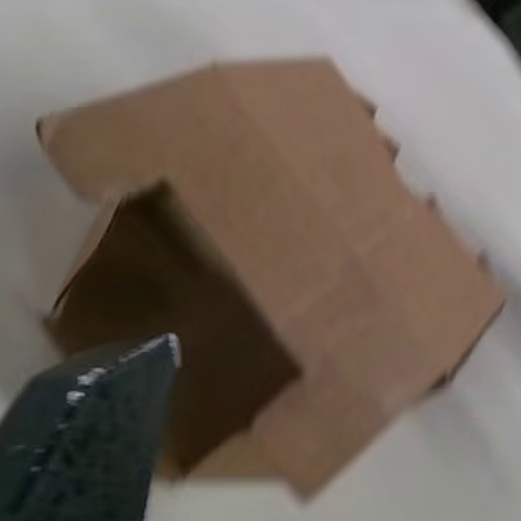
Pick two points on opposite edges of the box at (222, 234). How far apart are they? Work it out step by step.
Actual span ≈ 10.1 cm
Edge pixels: (108, 101), (385, 425)
Span in the image = sqrt((385 - 108)^2 + (425 - 101)^2) = 426 px
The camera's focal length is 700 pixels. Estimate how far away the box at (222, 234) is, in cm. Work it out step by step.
Depth = focal length * actual span / span in the image = 700 * 10.1 / 426 = 16.6 cm
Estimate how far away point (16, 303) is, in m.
0.175
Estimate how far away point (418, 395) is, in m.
0.178
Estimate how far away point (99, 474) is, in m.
0.072
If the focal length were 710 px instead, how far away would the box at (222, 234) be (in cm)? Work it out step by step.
Depth = focal length * actual span / span in the image = 710 * 10.1 / 426 = 16.8 cm
